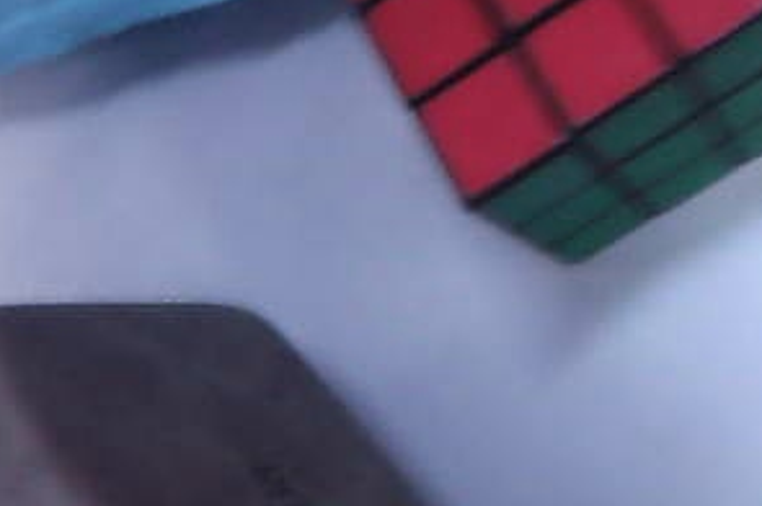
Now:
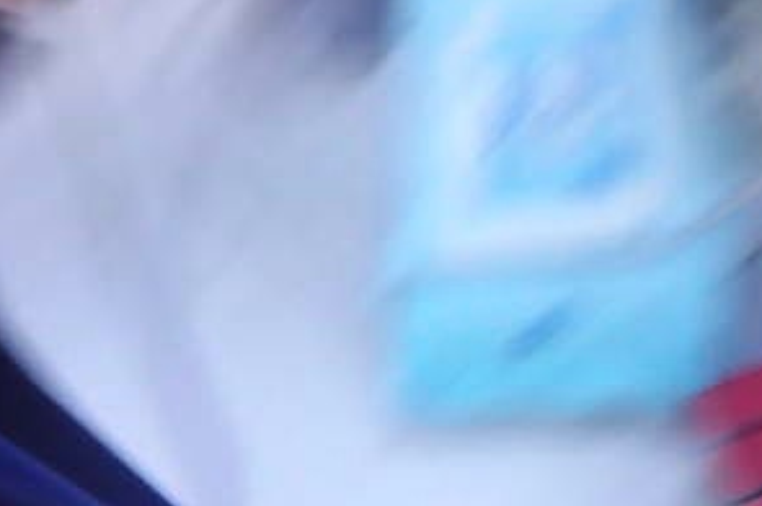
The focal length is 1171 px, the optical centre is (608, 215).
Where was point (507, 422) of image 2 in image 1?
[129, 68]
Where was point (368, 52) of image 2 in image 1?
out of view
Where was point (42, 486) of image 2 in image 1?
out of view
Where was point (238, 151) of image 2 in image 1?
out of view
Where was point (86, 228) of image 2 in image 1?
out of view
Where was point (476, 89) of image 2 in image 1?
out of view
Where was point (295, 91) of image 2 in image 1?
out of view
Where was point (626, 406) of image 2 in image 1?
out of view
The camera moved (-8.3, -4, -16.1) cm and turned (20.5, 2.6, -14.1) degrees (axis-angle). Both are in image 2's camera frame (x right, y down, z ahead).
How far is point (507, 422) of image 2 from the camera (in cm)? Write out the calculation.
In image 1: (129, 68)
Lens distortion: small
With the camera's turn undone = (129, 68) rotated by (-20.5, -2.6, 14.1) degrees = (65, 366)
Parallax in x = 65 - 507 = -442 px
Pixels from centre = 65 - 608 = -543 px
Depth = (focal length · move right - pixels from centre · move ahead) / parallax = (1171 · (-8.3) - (-543) · (-16.1)) / (-442) = (-9719.3 - 8742.3) / (-442) = -18461.6 / (-442) = 41.8 cm
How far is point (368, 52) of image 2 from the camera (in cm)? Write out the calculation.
In image 1: out of view, so can't triangulate
Estimated depth ≈ 52.5 cm
